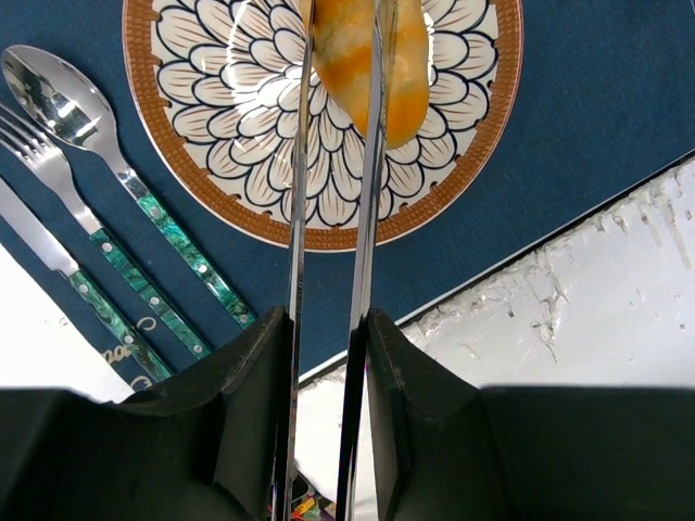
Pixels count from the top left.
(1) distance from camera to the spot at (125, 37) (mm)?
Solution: 211 millimetres
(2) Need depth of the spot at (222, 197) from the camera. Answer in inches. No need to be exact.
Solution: 10 inches
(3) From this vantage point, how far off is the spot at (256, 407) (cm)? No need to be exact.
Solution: 7 centimetres
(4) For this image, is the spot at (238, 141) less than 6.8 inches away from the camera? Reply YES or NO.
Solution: NO
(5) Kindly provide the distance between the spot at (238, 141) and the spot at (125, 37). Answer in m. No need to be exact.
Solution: 0.07 metres
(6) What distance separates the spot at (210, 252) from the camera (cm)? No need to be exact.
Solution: 28 centimetres
